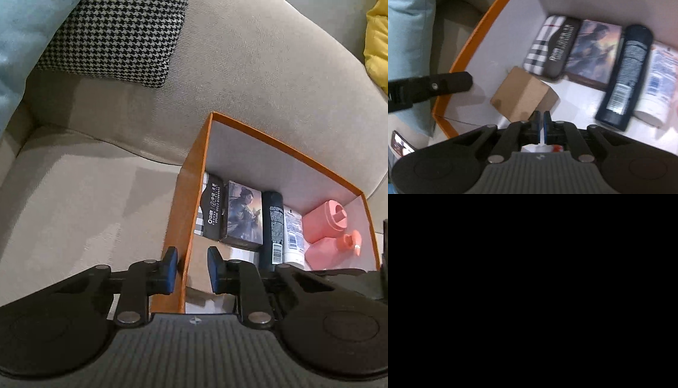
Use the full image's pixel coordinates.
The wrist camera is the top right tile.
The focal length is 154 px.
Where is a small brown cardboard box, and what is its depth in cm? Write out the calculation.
Position in the image: (524, 93)
Endpoints: (509, 121), (538, 79)
Size in pixels = √((538 - 509)² + (121 - 79)²) = 51 px
Actual size ≈ 5.7 cm
Depth = focal length · actual size / size in pixels = 154 · 5.7 / 51 = 17.2 cm
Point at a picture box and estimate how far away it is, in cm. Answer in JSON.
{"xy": [593, 52], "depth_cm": 17.7}
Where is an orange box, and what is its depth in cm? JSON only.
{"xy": [476, 29], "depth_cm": 14.0}
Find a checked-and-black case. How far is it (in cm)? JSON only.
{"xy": [552, 46], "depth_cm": 20.6}
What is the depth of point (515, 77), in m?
0.179
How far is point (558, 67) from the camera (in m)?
0.193
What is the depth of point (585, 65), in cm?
17.7
